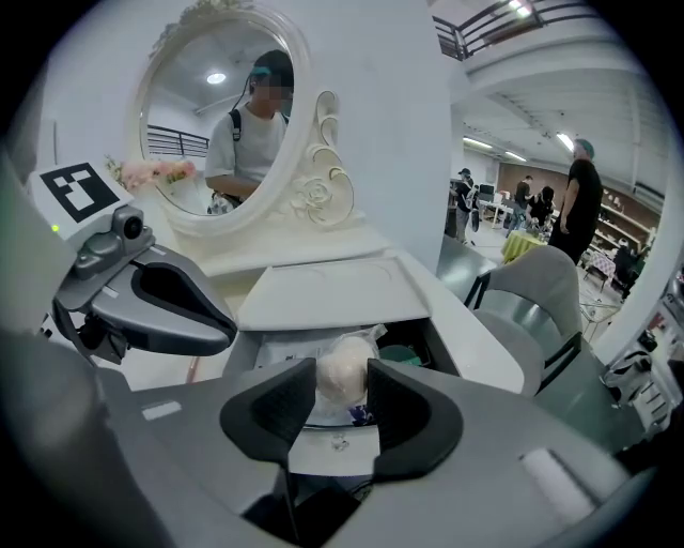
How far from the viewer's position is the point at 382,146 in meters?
0.342

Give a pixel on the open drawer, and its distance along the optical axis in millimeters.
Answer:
(426, 345), 182 millimeters

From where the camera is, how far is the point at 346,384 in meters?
0.105

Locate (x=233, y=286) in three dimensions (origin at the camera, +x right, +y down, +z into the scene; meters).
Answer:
(-0.297, 0.025, 0.392)

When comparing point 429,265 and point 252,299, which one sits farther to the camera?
point 429,265

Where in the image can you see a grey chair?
[534, 294]

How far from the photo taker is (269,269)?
28.8 cm

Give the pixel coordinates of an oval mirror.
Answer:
(219, 130)

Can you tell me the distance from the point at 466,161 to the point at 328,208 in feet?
15.696

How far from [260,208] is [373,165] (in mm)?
304

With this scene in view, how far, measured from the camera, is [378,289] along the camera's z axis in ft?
0.728

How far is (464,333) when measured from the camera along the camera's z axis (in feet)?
0.718

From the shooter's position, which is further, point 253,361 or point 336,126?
point 336,126

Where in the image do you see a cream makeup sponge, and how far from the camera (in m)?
[342, 371], 0.106 m

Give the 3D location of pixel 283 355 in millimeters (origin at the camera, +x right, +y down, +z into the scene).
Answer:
(-83, 111, 208)

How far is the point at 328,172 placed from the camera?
33.6 centimetres

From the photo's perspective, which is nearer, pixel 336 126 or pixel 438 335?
pixel 438 335

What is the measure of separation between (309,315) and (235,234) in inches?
13.10

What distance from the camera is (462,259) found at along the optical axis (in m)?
2.222

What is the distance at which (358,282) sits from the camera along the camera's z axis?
24.1 centimetres

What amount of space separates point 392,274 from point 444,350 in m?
0.134
